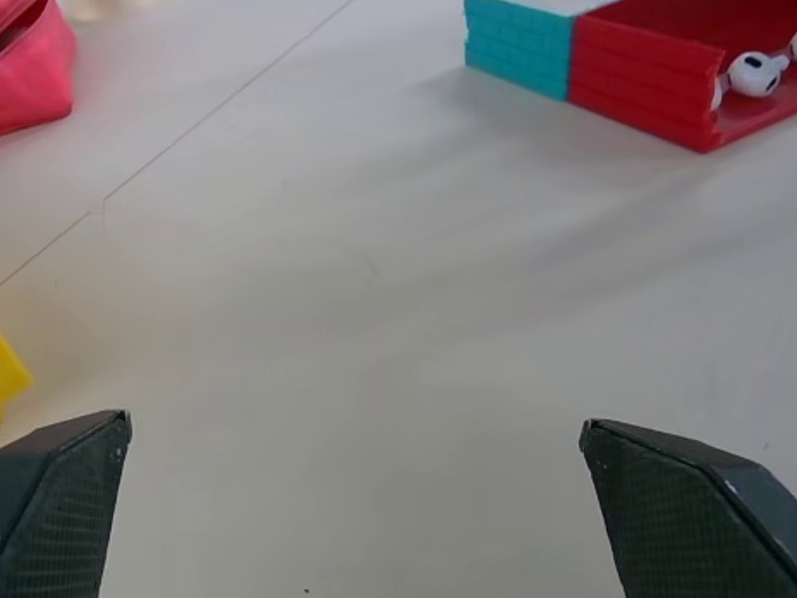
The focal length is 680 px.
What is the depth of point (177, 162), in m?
0.371
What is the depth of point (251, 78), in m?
0.444
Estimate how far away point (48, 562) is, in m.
0.070
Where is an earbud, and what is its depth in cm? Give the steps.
Location: (753, 71)
Edges: (753, 97), (761, 53)
Apparent size = sqrt((761 - 753)^2 + (97 - 53)^2) = 45 px
Actual size ≈ 1.7 cm
Distance from the camera = focal length * actual size / apparent size = 680 * 1.7 / 45 = 25.7 cm
